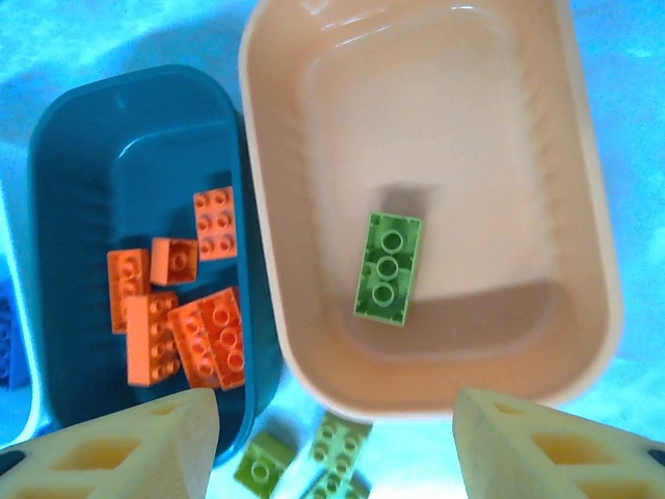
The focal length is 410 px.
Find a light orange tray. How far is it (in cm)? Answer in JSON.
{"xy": [440, 111], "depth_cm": 25.7}
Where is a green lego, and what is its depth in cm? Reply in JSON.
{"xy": [266, 460], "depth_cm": 27.6}
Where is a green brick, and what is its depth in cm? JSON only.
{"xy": [393, 234], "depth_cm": 24.7}
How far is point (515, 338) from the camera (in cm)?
24.4
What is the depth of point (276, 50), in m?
0.246
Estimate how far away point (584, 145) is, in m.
0.181
